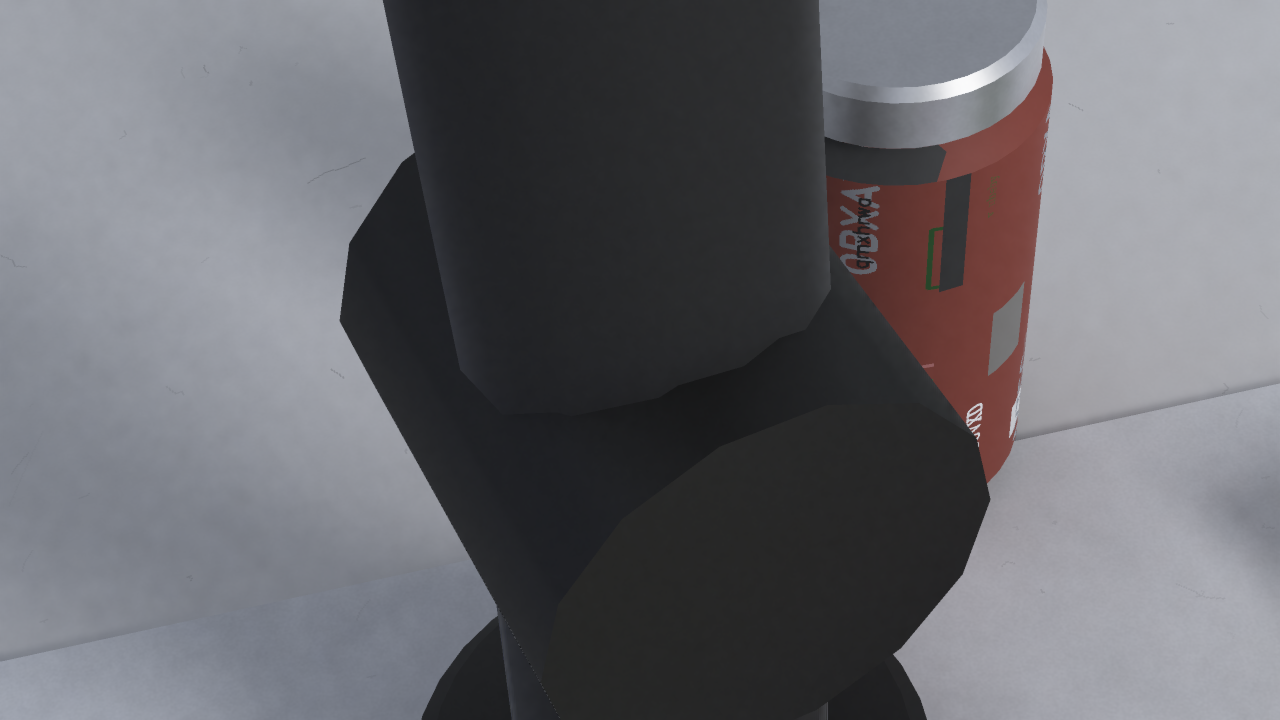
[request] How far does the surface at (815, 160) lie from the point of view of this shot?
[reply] 351 mm
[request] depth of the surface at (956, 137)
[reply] 468 mm
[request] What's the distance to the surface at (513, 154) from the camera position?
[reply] 324 mm
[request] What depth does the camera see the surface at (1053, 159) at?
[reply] 629 mm
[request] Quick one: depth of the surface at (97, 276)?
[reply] 614 mm
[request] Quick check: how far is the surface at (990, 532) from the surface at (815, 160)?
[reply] 213 mm
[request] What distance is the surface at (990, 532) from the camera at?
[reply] 547 mm
